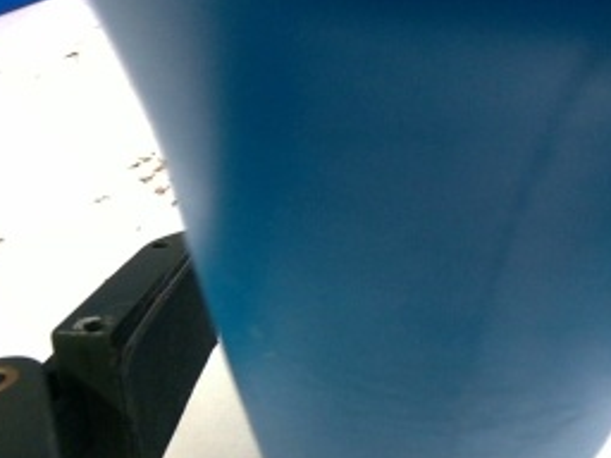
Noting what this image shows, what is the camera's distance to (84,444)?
0.233ft

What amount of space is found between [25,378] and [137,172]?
18.6cm

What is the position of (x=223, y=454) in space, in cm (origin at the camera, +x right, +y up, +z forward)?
(-2.4, -6.7, 15.6)

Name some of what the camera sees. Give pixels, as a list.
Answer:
- bottle (447,208)

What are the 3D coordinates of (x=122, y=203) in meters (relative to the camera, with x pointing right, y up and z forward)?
(-0.077, 0.011, 0.230)

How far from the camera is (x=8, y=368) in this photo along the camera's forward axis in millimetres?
68

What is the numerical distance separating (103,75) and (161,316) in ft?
0.852

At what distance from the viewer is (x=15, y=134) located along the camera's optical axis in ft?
0.883

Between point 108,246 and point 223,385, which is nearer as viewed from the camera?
point 223,385

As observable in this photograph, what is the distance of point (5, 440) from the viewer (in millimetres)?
57

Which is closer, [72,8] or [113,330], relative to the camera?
[113,330]

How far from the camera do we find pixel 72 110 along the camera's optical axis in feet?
0.915

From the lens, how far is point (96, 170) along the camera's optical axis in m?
0.246

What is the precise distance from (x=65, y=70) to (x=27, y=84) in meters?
0.021

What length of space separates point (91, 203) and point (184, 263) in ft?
0.530

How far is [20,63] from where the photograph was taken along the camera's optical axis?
316mm

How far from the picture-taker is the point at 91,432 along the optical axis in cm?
7.1

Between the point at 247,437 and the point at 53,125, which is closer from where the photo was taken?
the point at 247,437
